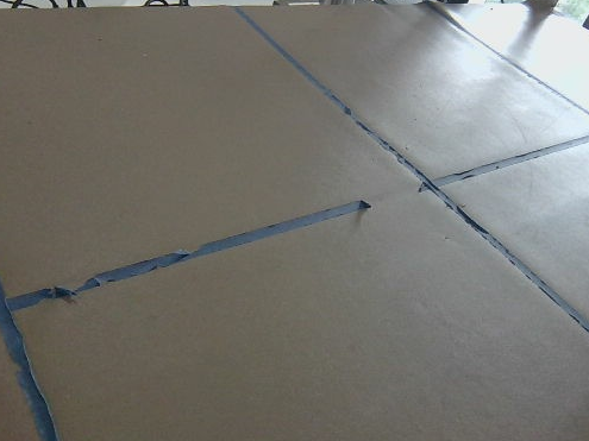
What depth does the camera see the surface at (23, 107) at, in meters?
Around 0.482 meters.
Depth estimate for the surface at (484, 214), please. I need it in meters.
Around 0.539 meters.
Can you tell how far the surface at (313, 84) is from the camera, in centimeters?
Around 65.4 centimeters.
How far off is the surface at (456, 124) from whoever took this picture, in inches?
Around 26.4 inches.
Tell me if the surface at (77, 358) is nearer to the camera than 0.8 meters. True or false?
True.
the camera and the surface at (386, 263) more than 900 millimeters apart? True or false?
False.
